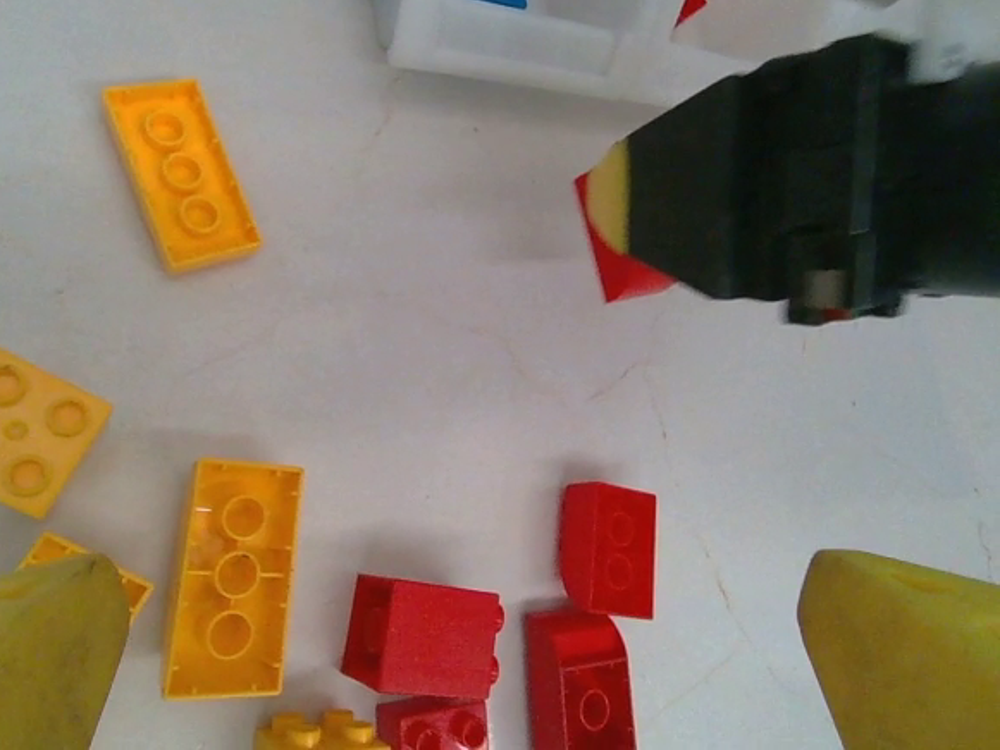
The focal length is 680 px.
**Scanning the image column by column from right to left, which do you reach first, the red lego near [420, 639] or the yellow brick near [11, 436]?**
the red lego

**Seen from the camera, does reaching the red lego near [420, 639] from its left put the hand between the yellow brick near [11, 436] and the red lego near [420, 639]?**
yes

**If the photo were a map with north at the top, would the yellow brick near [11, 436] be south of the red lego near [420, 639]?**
no

